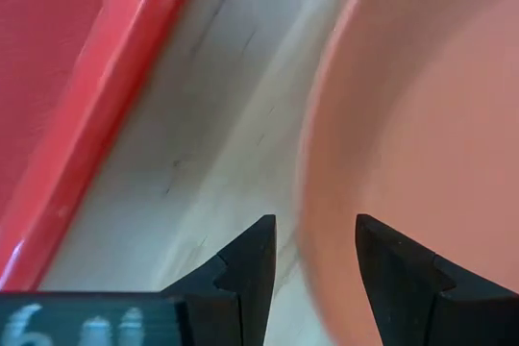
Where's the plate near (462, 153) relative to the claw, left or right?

Should be right.

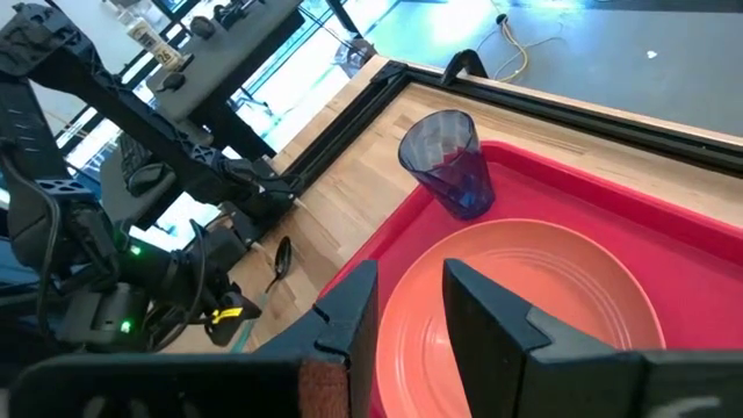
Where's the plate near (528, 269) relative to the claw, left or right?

Should be right.

